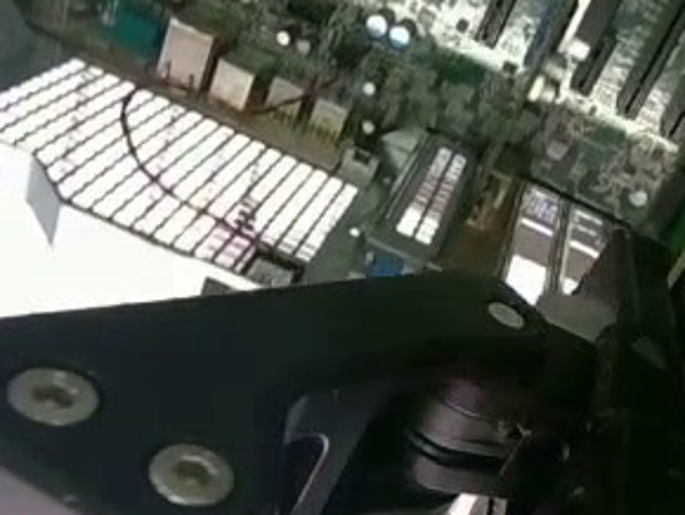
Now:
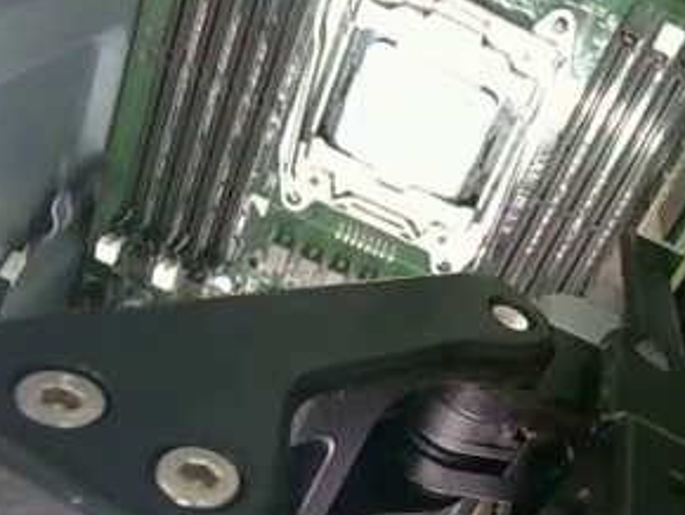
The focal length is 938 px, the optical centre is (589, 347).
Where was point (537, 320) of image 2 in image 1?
on the gripper
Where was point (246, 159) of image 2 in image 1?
out of view
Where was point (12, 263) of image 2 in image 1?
out of view
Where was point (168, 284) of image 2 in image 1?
out of view
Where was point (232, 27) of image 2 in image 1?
out of view
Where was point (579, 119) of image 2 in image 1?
out of view
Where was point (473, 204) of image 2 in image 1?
out of view
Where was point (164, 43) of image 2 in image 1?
out of view
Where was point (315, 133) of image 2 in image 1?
out of view
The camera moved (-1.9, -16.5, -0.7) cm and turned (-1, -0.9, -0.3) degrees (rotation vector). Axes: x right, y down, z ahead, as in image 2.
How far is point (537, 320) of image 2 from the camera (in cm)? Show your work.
Same point in image 1: it moves with the camera, so can't triangulate
Depth ≈ 11.7 cm
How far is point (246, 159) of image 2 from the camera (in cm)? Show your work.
Same point in image 1: out of view, so can't triangulate
Depth ≈ 31.2 cm
